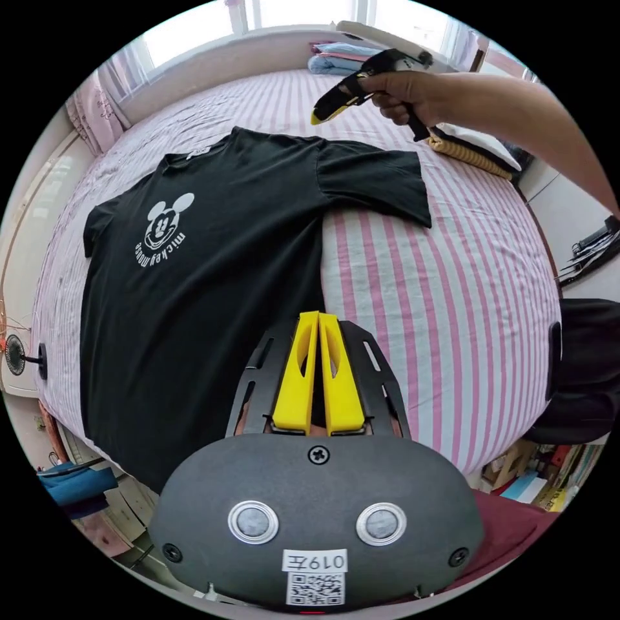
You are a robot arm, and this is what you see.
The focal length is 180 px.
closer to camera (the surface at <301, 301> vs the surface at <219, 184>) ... the surface at <301, 301>
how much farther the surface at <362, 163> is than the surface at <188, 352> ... 6.1 cm
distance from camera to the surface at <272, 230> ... 26.5 cm
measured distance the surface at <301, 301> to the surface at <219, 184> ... 31.9 cm
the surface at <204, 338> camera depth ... 24.3 cm
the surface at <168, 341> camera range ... 24.3 cm
